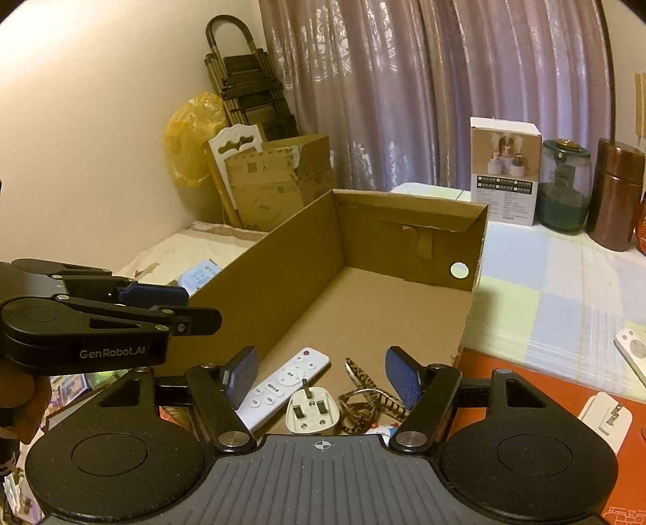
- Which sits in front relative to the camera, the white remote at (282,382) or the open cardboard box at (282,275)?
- The white remote.
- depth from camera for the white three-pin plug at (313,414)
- 25.1 cm.
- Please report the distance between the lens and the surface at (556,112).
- 84.9 cm.
